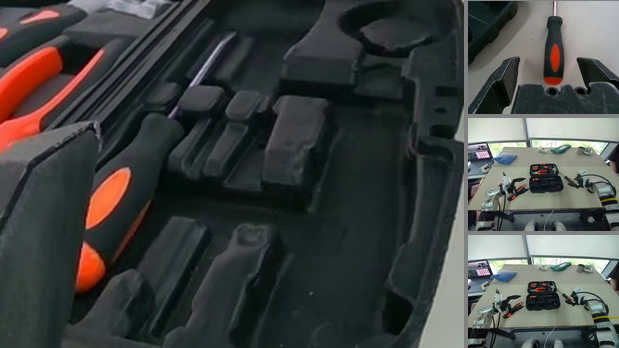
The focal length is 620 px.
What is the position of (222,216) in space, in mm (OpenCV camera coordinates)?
(-3, 15, 228)

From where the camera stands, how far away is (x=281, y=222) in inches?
8.84

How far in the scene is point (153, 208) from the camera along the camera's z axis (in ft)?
0.768

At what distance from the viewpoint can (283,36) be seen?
1.069 feet

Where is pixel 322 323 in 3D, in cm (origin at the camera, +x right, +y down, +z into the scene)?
(2.7, 4.4, 18.7)

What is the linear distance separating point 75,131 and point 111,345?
0.089m

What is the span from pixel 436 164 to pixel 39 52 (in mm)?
196

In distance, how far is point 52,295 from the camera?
0.082 meters

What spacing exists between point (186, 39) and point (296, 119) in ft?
0.304

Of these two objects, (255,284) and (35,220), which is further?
(255,284)

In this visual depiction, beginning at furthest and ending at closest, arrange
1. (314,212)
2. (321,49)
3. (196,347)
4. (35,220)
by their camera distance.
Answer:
(321,49)
(314,212)
(196,347)
(35,220)

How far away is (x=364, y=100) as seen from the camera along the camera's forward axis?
269 mm

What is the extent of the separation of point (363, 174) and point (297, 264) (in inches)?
2.06

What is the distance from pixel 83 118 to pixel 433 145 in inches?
5.46

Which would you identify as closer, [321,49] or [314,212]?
[314,212]

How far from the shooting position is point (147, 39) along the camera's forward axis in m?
0.301

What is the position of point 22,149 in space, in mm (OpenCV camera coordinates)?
(-28, -4, 85)

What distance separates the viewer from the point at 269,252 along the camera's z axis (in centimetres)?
19.6

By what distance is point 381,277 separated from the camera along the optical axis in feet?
0.650

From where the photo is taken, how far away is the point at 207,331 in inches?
6.80

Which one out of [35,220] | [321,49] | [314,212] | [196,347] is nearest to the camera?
[35,220]

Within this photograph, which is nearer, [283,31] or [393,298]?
[393,298]
